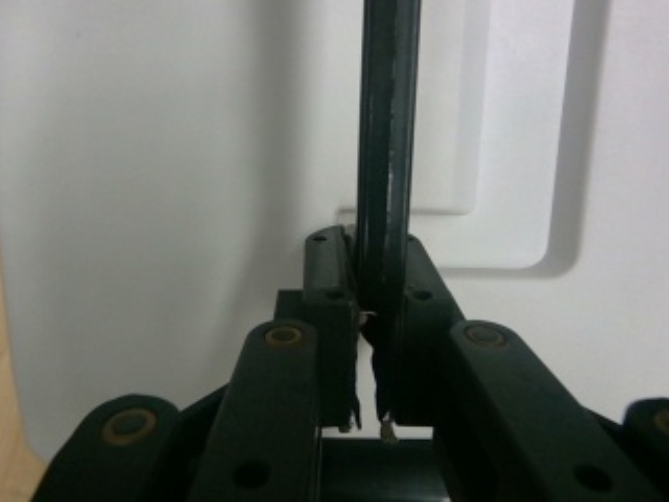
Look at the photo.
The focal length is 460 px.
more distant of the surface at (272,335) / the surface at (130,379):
The surface at (130,379)
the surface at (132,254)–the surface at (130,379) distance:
1.9 inches
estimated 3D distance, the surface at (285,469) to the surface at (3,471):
14.6 inches
